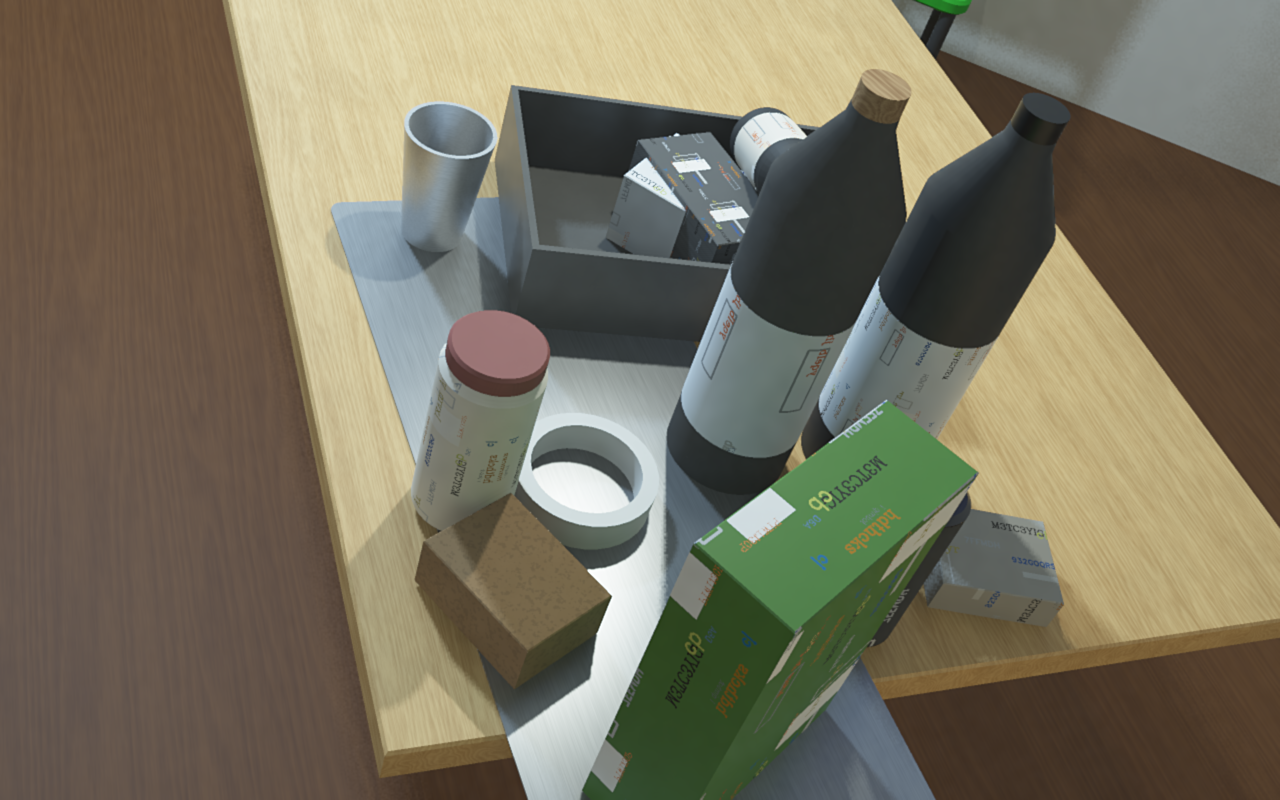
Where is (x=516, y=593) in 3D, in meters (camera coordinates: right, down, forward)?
(-0.072, 0.113, 0.812)

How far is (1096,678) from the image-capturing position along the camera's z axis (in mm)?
2128

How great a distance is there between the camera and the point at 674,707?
686mm

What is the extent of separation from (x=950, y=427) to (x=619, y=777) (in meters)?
0.454

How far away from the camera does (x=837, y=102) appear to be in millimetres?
1372

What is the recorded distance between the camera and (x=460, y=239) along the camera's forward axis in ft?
3.520

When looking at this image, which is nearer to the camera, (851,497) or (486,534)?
(851,497)

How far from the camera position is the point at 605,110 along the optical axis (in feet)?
3.728

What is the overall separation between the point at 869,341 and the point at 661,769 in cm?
34.1

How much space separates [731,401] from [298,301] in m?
0.323

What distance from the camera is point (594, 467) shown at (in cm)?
95.2

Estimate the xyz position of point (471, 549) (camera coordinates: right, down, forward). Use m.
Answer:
(-0.100, 0.089, 0.826)

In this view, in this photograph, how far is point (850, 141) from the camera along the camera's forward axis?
2.599 ft

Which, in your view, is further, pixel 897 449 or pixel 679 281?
pixel 679 281

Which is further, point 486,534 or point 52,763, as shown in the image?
point 52,763

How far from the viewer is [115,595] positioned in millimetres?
1800

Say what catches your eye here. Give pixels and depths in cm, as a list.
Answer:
- bottle (949,280): 85.9 cm
- box (997,571): 94.3 cm

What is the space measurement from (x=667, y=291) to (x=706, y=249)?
53 mm
